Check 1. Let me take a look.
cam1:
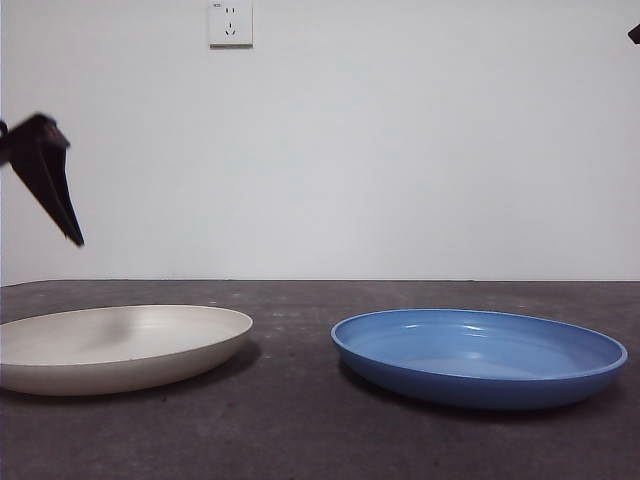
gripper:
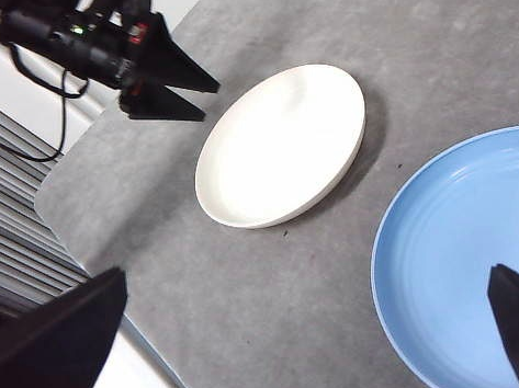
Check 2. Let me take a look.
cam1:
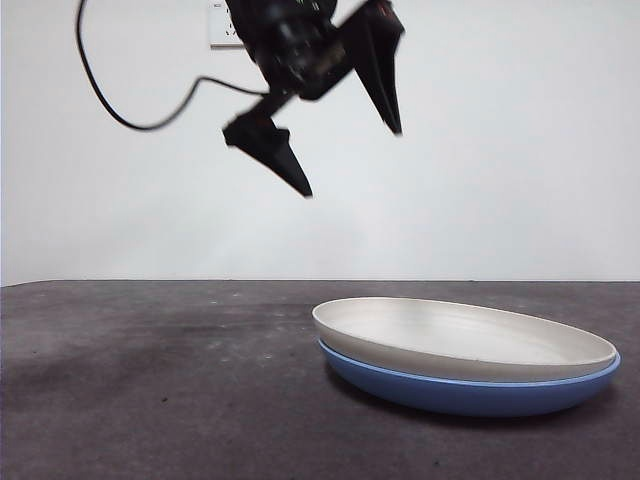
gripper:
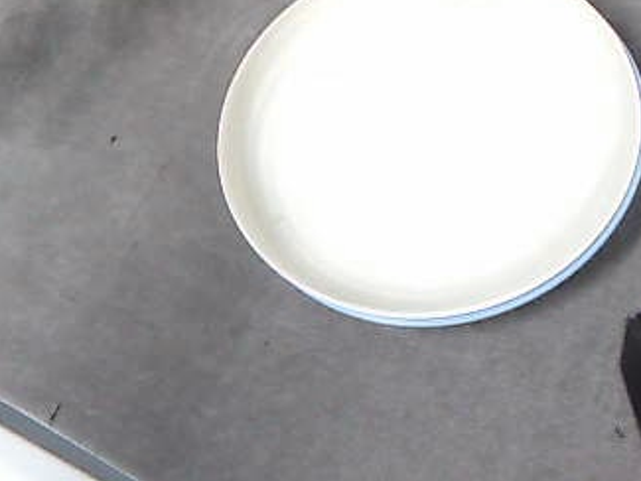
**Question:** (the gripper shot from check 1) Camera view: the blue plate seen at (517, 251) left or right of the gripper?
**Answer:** right

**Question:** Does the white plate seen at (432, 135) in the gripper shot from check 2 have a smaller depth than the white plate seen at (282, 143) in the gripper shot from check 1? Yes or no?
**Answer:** yes

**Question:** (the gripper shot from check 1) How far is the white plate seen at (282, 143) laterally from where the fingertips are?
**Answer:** left by 0.026 m

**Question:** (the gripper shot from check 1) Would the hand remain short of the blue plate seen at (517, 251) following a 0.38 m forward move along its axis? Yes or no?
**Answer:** no

